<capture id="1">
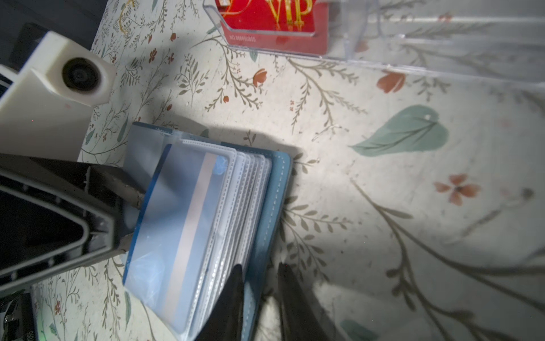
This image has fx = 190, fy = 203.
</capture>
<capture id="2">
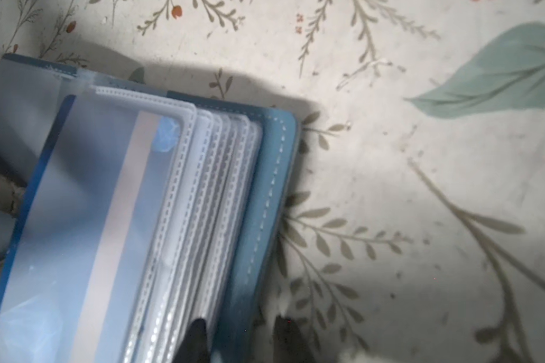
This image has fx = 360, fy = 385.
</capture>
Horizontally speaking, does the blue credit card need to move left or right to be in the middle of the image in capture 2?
right
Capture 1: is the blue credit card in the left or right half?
left
